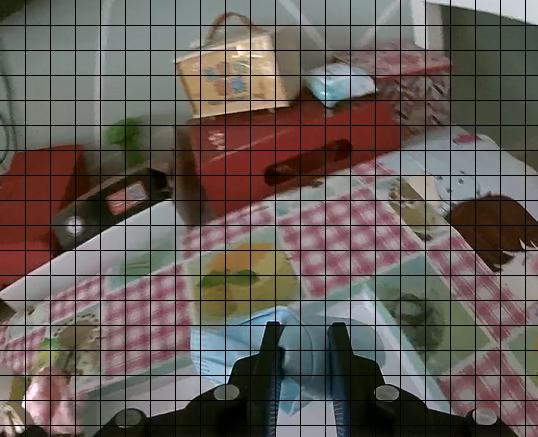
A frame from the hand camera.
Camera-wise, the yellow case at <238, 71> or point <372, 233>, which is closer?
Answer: Point <372, 233>.
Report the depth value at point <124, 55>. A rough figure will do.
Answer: 560 millimeters.
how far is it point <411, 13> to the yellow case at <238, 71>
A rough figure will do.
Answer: 479 millimeters.
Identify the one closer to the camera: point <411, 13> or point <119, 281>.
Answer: Point <119, 281>.
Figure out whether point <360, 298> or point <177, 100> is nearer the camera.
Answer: Point <360, 298>.
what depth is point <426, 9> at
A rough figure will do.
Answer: 520 millimeters.
